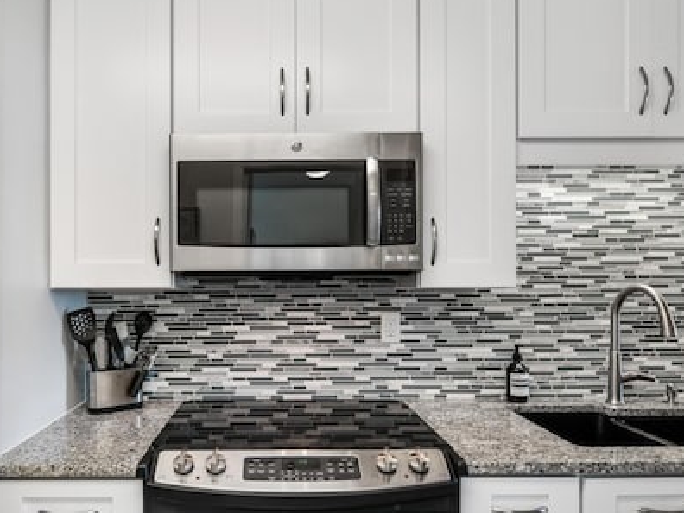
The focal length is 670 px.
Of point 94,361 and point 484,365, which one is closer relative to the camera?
point 94,361

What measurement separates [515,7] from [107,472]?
180 cm

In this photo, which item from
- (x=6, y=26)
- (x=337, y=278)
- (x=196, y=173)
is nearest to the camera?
(x=6, y=26)

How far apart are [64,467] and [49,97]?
1.11 meters

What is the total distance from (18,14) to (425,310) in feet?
5.30

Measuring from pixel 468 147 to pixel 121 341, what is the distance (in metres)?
1.29

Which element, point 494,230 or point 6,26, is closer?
point 6,26

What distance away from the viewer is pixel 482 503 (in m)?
1.70

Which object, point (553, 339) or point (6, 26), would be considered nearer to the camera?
point (6, 26)

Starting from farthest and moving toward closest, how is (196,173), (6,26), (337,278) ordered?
(337,278), (196,173), (6,26)

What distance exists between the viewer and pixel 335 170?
203 centimetres

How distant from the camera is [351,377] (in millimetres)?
2426

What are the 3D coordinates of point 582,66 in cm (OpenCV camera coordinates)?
(74, -59, 218)

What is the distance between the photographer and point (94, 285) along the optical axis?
1.99 metres

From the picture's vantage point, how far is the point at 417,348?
2.45 metres

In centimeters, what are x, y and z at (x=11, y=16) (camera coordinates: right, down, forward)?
(-88, -64, 171)

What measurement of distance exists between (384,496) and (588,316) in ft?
3.98

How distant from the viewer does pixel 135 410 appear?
218cm

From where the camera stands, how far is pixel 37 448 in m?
1.69

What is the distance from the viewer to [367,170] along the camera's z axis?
6.66 feet

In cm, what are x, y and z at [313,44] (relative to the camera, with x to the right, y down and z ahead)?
(-9, -66, 209)

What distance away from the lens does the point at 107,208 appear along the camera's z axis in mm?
2005

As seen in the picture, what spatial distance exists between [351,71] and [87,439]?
134 centimetres
